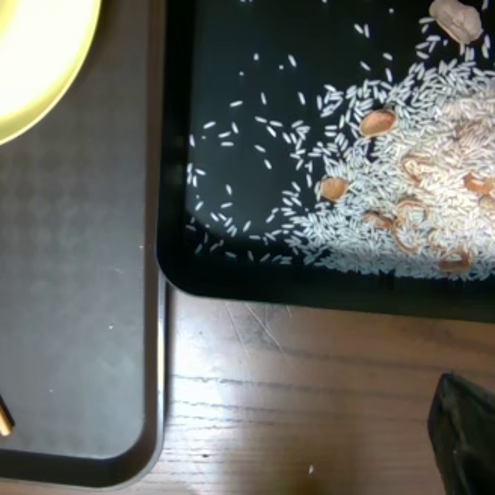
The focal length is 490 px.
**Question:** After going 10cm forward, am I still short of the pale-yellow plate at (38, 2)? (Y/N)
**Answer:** Y

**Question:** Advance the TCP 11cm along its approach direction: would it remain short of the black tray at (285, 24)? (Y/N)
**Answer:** Y

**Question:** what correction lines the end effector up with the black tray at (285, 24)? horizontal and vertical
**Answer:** 5.2cm to the right, then 6.6cm up

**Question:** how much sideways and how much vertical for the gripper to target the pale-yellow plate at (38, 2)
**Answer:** 7.9cm to the left, then 7.7cm up

